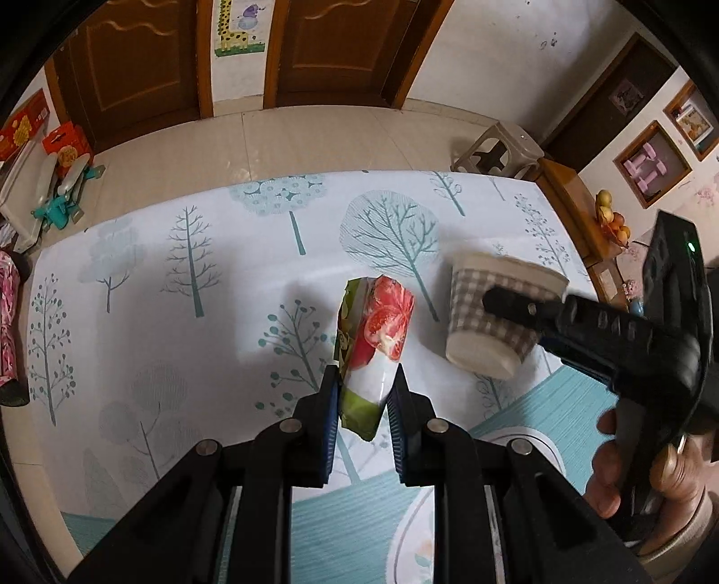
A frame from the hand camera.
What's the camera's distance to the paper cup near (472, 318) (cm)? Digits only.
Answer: 16.9
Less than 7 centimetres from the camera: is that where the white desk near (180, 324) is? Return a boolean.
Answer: False
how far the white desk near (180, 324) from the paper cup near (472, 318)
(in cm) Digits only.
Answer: 19.1
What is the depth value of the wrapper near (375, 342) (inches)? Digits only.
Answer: 3.7
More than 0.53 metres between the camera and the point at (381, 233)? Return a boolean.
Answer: False
